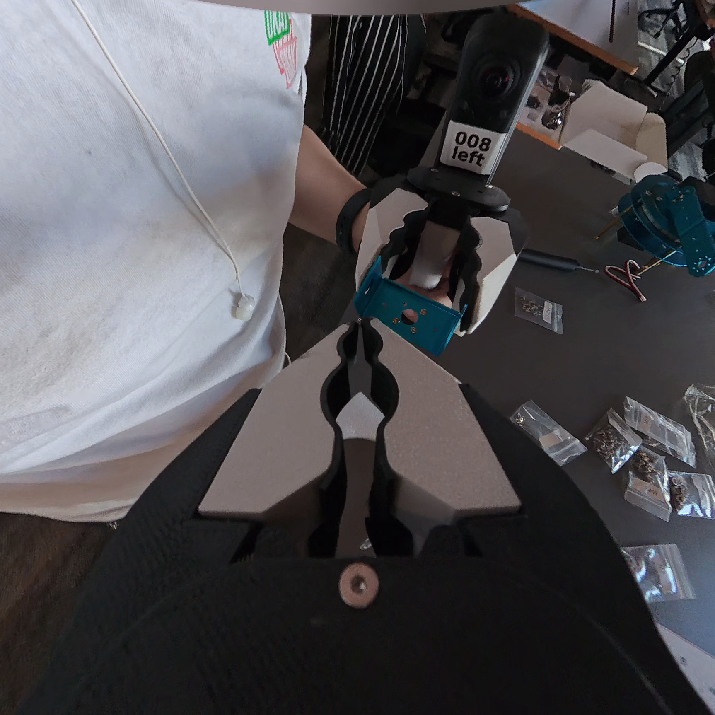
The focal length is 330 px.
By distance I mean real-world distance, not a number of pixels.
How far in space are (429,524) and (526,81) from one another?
0.789 feet

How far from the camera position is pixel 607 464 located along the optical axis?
318mm

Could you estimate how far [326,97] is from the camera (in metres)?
1.26

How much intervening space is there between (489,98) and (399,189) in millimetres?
76

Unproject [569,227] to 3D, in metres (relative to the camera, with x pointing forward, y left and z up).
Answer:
(0.454, -0.293, 0.180)

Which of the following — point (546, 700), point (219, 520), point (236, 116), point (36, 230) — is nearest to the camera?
point (546, 700)

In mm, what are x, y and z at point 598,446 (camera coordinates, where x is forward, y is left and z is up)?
(321, -234, -87)

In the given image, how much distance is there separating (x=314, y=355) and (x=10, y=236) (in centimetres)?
13.3

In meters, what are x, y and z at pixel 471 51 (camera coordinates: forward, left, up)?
(0.186, -0.065, 0.174)

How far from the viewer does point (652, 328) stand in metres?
0.41

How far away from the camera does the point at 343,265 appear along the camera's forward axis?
1.70 meters

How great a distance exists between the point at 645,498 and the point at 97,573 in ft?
1.35

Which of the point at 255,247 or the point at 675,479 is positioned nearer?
the point at 255,247

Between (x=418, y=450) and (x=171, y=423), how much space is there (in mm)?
247

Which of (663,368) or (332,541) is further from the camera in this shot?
(663,368)

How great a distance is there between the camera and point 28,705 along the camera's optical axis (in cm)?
4.4

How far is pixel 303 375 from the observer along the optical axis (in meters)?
0.10

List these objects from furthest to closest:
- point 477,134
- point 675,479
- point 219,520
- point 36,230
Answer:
point 675,479, point 477,134, point 36,230, point 219,520

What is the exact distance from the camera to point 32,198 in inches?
5.26

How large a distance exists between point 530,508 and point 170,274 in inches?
8.13

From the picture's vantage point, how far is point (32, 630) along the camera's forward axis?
938 mm

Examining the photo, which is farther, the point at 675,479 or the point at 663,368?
the point at 663,368

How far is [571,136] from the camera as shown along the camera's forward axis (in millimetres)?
1194
